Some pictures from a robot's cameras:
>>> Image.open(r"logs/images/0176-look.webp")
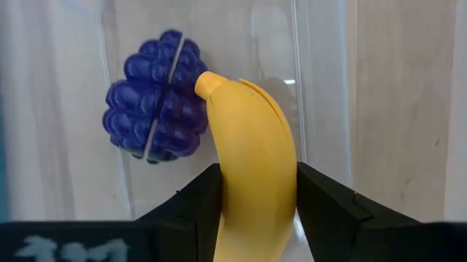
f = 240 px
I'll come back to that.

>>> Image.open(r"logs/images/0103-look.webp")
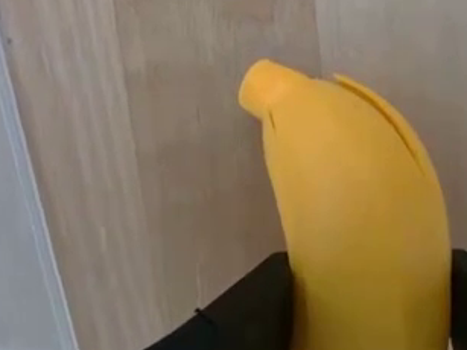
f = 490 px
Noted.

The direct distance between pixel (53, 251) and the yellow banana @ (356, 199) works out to 8.7 centimetres.
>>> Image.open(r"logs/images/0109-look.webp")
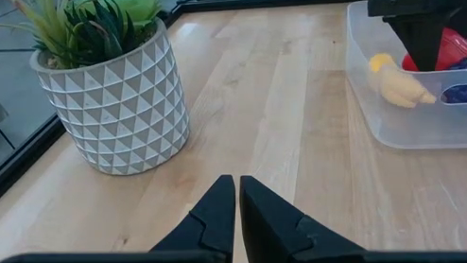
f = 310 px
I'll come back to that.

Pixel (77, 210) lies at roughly 29.2 centimetres from the camera.
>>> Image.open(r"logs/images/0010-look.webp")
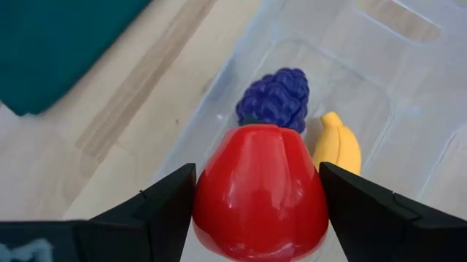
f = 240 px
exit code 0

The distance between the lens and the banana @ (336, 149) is 16.1 centimetres.
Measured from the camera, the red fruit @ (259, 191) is 8.0 centimetres away.
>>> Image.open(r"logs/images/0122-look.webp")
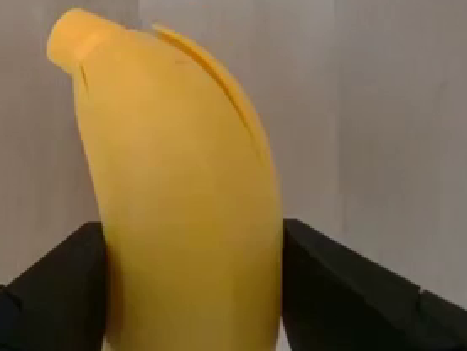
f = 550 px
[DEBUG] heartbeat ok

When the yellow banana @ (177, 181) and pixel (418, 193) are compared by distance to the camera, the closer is the yellow banana @ (177, 181).
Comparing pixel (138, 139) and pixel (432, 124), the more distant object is pixel (432, 124).
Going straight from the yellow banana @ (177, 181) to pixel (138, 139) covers 0.9 centimetres.
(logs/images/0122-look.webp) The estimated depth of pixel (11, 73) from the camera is 13.2 centimetres.
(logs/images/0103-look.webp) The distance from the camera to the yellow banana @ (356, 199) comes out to 8.4 centimetres.
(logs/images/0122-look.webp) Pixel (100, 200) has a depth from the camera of 9.4 centimetres.
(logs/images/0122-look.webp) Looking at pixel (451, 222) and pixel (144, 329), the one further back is pixel (451, 222).
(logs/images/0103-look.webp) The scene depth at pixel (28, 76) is 13.2 centimetres.
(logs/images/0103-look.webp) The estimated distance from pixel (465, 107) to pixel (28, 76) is 10.6 centimetres.
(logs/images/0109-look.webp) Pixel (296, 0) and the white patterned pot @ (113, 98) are 53.7 centimetres apart.
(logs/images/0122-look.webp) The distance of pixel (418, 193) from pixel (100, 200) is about 8.8 centimetres.
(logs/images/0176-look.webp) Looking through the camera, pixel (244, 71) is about 13.8 centimetres away.
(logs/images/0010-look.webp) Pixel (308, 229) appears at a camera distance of 8.0 centimetres.
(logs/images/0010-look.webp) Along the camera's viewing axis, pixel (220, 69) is 19.8 centimetres out.
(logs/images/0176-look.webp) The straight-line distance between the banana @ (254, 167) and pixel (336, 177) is 7.8 centimetres.
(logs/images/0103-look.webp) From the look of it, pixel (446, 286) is 8.7 centimetres from the camera.
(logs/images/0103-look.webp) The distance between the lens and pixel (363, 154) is 8.5 centimetres.
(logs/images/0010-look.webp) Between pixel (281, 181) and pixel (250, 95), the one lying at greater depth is pixel (250, 95).
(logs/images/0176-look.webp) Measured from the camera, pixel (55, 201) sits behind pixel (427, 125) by 3.9 centimetres.
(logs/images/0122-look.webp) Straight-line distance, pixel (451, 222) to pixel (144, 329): 9.2 centimetres.
